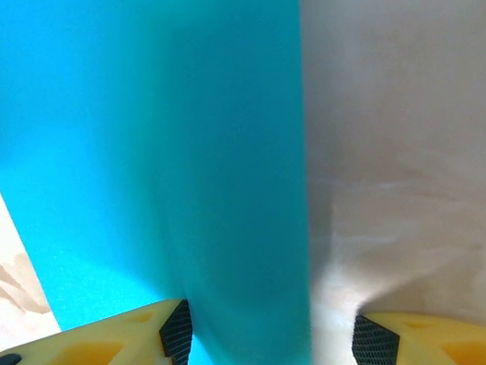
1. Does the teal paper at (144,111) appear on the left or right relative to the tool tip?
Left
